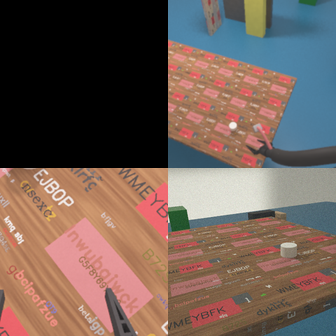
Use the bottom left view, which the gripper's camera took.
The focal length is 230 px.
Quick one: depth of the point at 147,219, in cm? 20 cm
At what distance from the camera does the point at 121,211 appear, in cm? 21 cm
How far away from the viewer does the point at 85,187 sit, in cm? 21 cm
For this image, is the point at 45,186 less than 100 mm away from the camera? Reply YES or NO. NO
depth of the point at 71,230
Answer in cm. 20 cm
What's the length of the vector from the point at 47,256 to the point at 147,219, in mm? 98 mm
